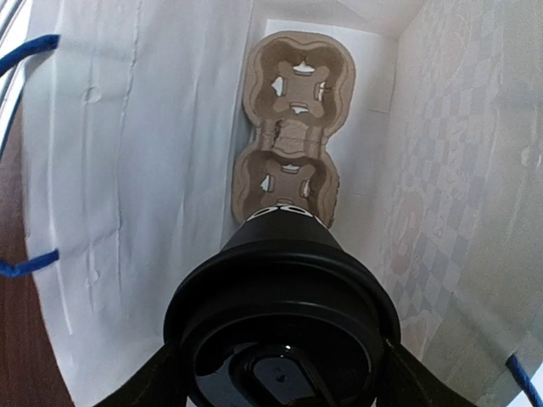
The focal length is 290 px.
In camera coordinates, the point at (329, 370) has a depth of 75 millimetres.
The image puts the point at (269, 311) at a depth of 70 millimetres.
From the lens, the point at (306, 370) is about 74 millimetres away.
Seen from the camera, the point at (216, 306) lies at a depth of 75 millimetres.
